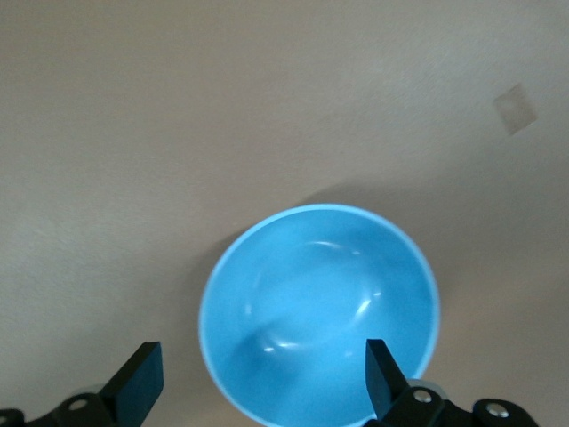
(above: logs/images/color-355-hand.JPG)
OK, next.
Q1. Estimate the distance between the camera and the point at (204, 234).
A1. About 23.1 cm.

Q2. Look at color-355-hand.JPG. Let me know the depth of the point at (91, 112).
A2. About 21.9 cm.

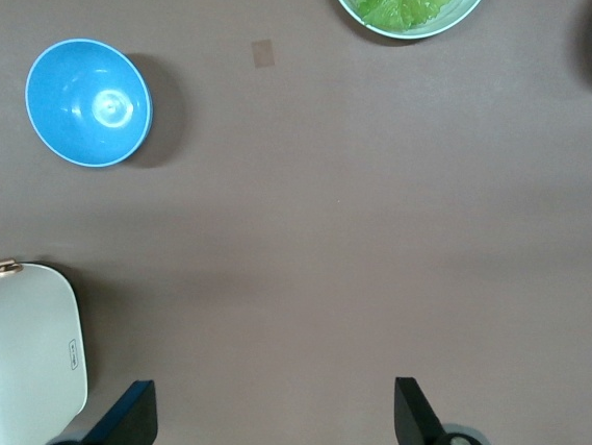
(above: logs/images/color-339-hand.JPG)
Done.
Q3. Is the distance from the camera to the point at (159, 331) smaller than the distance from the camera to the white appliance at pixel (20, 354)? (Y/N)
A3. N.

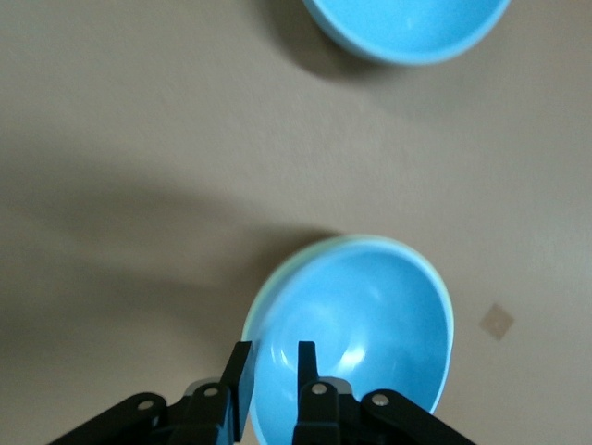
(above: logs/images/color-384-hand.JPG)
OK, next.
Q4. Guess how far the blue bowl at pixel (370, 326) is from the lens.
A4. About 24.7 cm.

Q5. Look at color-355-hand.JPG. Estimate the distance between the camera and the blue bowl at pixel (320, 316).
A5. About 23.2 cm.

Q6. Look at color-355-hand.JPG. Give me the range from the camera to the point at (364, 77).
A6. About 23.2 cm.

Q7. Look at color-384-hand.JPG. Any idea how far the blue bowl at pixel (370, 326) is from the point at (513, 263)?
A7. About 14.5 cm.

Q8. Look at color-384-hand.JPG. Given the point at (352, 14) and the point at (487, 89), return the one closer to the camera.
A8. The point at (352, 14).

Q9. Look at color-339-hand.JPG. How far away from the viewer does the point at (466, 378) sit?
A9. About 57.3 cm.

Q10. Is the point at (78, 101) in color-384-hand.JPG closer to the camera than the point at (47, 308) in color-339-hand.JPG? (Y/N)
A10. Y.

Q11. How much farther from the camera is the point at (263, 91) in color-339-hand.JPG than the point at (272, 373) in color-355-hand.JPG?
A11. 27.8 cm.

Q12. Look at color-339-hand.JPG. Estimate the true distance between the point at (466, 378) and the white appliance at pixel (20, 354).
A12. About 57.1 cm.

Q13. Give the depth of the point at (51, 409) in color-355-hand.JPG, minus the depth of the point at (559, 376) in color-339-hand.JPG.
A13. -34.0 cm.

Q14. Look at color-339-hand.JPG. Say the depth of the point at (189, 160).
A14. About 51.0 cm.

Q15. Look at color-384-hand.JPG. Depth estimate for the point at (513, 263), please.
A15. About 29.9 cm.

